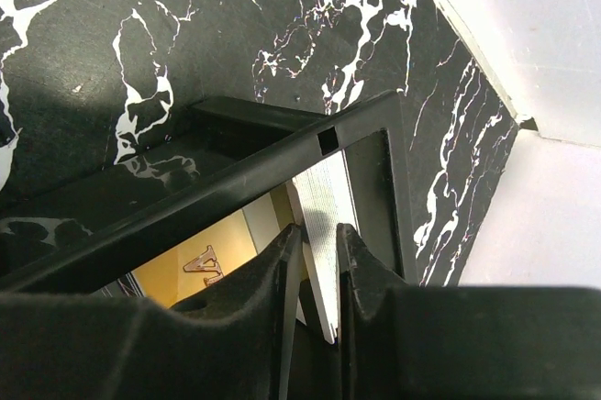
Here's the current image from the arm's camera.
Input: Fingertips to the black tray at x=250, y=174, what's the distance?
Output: 2.1 in
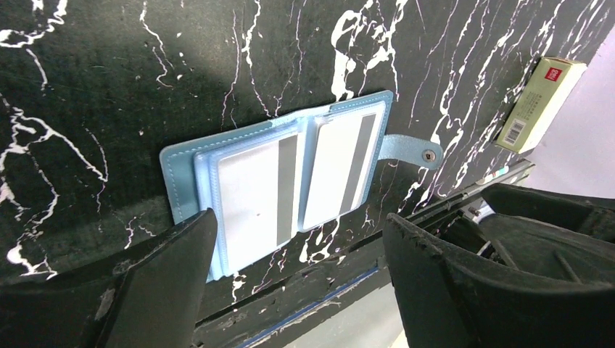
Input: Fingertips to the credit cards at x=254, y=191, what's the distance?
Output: 1.5 in
